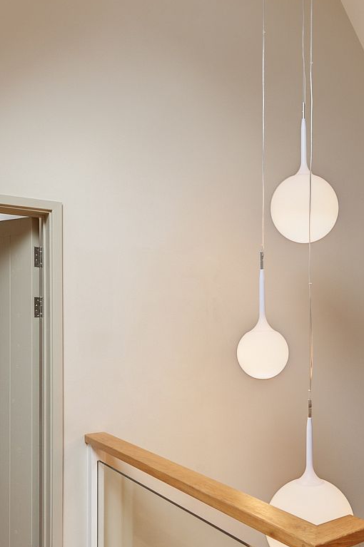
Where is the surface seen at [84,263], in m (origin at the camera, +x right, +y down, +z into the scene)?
(-0.45, -0.04, 2.94)

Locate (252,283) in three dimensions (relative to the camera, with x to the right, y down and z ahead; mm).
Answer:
(429, 63, 3477)

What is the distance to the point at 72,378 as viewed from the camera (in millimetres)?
2861

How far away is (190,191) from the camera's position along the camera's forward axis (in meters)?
3.27

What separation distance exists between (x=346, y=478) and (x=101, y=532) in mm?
1988

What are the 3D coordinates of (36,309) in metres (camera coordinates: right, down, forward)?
(-0.65, 0.17, 2.86)

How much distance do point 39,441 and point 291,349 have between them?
1.60 metres

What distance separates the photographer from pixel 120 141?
10.0 feet

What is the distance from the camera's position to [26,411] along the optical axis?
9.36ft

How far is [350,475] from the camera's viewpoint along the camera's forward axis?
4.02 metres

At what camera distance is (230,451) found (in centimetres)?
339

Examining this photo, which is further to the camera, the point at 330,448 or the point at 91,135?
the point at 330,448

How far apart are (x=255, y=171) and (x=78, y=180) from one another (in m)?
1.10

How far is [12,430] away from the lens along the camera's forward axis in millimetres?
2917

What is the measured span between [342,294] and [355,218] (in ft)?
1.82

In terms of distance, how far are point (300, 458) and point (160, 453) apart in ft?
3.65

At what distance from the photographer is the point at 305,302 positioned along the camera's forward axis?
374 centimetres

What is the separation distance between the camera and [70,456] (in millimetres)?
2825

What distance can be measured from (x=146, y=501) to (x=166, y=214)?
1462 millimetres

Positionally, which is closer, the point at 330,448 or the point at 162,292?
the point at 162,292
